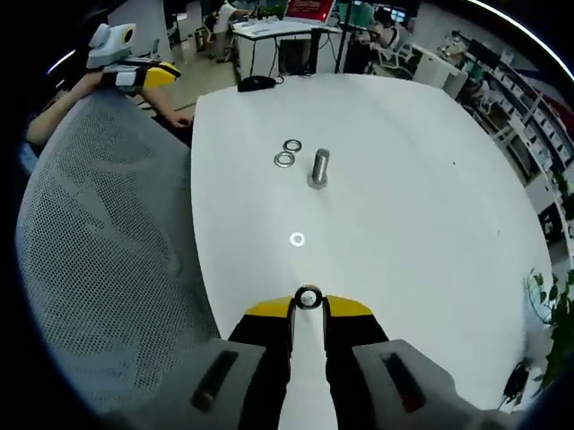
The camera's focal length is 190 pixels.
Compute the norm of the vector from point (215,65) to point (193,82).
A) 147.9 cm B) 74.7 cm
Answer: B)
I want the depth gap: how far behind point (228,141) is point (215,65)?
A) 144.0 cm B) 206.4 cm
Answer: B)
What's the depth of point (193,82) in this frame?
A) 208.0 cm B) 452.3 cm
Answer: A)
what depth is the upright stud at (318,169) at
A) 27.0 cm B) 63.1 cm C) 41.2 cm D) 96.6 cm
Answer: A)
In terms of depth, which comes first from the camera: point (226,60) or point (428,74)?
A) point (428,74) B) point (226,60)
Answer: A)
Camera-to-point (331,312) range?
A) 16.0 cm B) 8.7 cm C) 4.7 cm
Answer: B)
Estimate the true distance between point (331,312) and the upright stud at (318,169).
A) 37.0 cm B) 21.6 cm
Answer: B)
Point (428,74) from point (228,141), distance?
A) 142.9 cm B) 226.2 cm C) 358.1 cm D) 566.8 cm
Answer: C)
